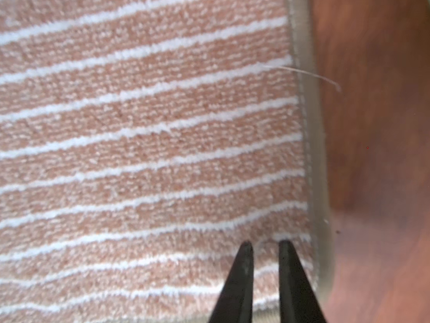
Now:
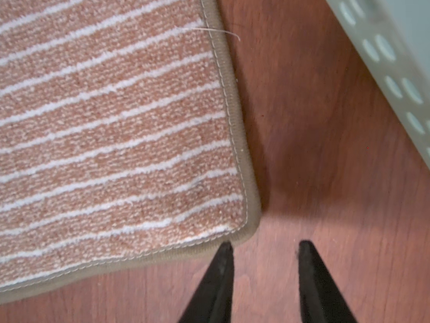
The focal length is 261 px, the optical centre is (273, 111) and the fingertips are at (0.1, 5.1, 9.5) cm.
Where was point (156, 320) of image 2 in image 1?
out of view
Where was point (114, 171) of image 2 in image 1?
[159, 225]
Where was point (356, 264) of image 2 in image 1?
out of view
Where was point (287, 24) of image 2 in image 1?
[391, 73]
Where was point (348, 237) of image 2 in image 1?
[417, 309]
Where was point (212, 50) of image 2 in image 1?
[299, 95]
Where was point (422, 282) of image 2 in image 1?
out of view
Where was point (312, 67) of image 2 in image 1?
[413, 127]
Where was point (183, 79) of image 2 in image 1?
[259, 127]
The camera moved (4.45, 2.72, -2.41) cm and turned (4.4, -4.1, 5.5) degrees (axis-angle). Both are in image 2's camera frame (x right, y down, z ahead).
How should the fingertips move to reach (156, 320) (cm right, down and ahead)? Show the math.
In image 1: out of view, so can't triangulate
Depth ≈ 13.8 cm
Right of the camera ≈ -6.2 cm
Down from the camera ≈ 10.3 cm
From the fingertips = (right, down, depth) − fingertips = (-6.2, 10.3, 13.8) − (0.1, 5.1, 9.5) = (-6.3, 5.2, 4.3) cm
Is that point where the fingertips would close? no
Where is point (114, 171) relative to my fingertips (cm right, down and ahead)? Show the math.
In image 1: (159, 225)
Lens distortion: small
Corrected for the turn = (159, 225) rotated by (-4.4, 4.1, -5.5) degrees = (189, 256)
Disparity in y = 256 − 171 = 85 px
Pixels from centre = 256 − 111 = 145 px
Depth = (focal length × move down − pixels from centre × move ahead) / disparity = (261 × 2.72 − 145 × (-2.41)) / 85 = (709.92 − (-349.45)) / 85 = 1059.37 / 85 = 12.5 cm
Right of the camera ≈ -7.6 cm
Down from the camera ≈ 2.7 cm
From the fingertips = (right, down, depth) − fingertips = (-7.6, 2.7, 12.5) − (0.1, 5.1, 9.5) = (-7.7, -2.4, 3.0) cm
Is that point where the fingertips would close? no
